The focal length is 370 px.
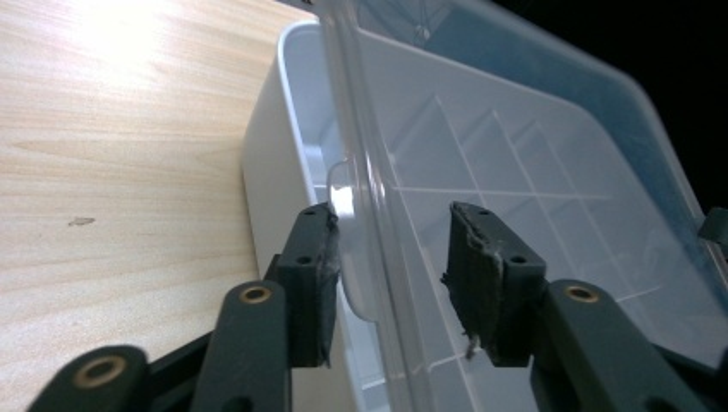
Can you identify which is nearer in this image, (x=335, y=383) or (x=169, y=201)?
(x=335, y=383)

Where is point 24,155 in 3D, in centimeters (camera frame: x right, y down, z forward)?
(-14.7, -2.2, 16.0)

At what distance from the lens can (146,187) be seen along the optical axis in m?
0.180

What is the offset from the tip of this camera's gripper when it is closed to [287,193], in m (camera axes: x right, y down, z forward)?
(-0.039, -0.013, 0.031)

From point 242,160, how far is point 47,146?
8.5 cm

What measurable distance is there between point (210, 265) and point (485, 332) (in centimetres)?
14.1

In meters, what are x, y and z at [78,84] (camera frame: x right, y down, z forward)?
(-0.145, -0.061, 0.187)

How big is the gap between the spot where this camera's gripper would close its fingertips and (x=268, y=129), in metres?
0.084

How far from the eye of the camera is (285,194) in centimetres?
14.6

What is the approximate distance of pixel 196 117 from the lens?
21.5cm

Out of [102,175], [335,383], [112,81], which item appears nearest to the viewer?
[335,383]

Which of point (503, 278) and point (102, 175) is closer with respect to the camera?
point (503, 278)

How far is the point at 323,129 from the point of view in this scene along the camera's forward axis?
23.1 centimetres

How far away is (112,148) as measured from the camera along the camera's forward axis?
181 millimetres

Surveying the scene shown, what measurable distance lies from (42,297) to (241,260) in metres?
0.077

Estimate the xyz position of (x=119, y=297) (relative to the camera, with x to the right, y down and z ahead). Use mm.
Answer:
(-101, 38, 152)

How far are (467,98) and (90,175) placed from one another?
195mm

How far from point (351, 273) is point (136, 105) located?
0.170 metres

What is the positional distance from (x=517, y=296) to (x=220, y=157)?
183 millimetres

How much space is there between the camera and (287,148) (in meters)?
0.140

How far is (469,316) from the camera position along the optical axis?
0.086 metres

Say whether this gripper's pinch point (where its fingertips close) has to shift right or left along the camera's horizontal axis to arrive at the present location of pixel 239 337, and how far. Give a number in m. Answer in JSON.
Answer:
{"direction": "left", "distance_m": 0.029}

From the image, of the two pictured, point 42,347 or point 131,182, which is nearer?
point 42,347

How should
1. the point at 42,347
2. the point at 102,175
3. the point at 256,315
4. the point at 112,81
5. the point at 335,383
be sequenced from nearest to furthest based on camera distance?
the point at 256,315 → the point at 335,383 → the point at 42,347 → the point at 102,175 → the point at 112,81

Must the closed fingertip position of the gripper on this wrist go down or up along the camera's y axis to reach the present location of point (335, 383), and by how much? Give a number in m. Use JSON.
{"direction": "down", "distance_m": 0.037}

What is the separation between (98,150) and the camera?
0.177 m

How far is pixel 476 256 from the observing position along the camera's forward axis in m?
0.083
